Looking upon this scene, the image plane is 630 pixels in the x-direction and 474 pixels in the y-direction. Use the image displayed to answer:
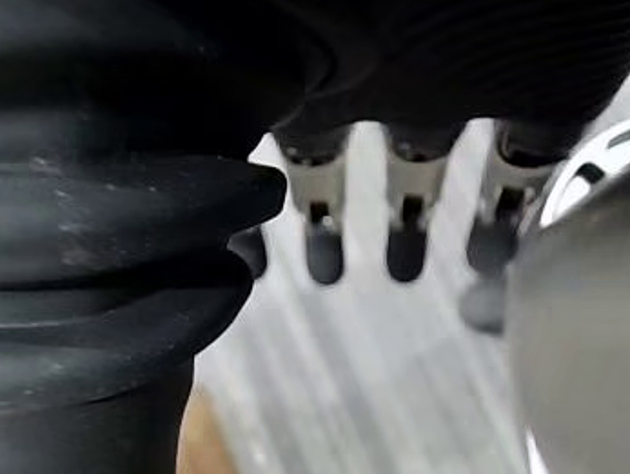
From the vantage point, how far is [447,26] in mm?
71

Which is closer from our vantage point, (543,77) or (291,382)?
(543,77)

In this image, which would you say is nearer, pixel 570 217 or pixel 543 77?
pixel 543 77

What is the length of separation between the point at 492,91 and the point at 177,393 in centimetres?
6.5

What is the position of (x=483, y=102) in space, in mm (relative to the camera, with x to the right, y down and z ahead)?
(28, -21, 94)

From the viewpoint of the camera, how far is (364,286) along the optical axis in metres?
0.63

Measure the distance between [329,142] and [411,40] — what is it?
0.06 meters

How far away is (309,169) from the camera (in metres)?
0.15

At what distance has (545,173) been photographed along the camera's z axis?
14.6 centimetres

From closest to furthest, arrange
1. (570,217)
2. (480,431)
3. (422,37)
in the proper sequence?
1. (422,37)
2. (570,217)
3. (480,431)

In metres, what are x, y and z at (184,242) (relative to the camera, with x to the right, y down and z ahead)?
(-0.012, 0.001, 0.054)

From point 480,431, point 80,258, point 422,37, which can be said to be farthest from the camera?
point 480,431

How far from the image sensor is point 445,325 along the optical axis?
58.6 cm

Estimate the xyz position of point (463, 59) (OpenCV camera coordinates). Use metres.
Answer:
(0.020, -0.024, 0.080)

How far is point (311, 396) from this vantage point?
64.3 centimetres

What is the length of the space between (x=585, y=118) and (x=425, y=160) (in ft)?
0.13

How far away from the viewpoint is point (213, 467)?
2.104 feet

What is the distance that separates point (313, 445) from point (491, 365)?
232 millimetres

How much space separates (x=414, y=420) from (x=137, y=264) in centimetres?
58.8

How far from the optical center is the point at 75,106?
4.5 centimetres

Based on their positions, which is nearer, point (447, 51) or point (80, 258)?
point (80, 258)

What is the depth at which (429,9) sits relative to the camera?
0.07 metres

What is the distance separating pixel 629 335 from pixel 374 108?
0.08m
